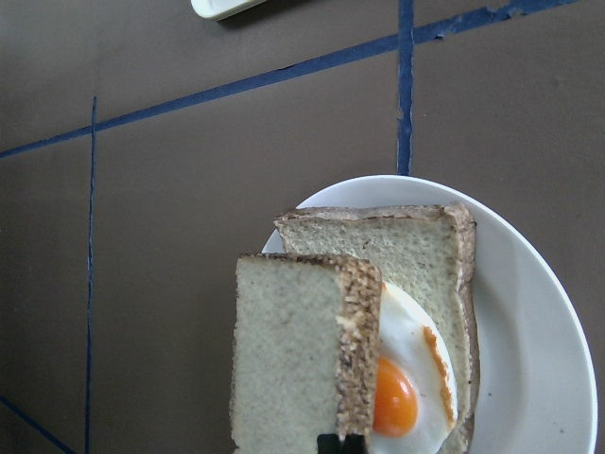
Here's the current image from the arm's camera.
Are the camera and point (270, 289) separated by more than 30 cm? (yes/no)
no
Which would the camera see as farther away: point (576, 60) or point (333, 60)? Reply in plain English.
Comparing how far point (576, 60) and point (333, 60) are from the camera, the farther is point (333, 60).
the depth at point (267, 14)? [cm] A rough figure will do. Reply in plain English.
Point (267, 14) lies at roughly 34 cm from the camera.
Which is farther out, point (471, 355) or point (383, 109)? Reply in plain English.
Of point (471, 355) and point (383, 109), the one sitting further away is point (383, 109).
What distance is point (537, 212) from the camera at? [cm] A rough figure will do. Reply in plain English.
From where the picture was taken, point (537, 212) is about 21 cm away.
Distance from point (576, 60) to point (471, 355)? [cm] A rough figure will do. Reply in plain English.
distance from point (471, 355) to point (576, 60) is roughly 15 cm
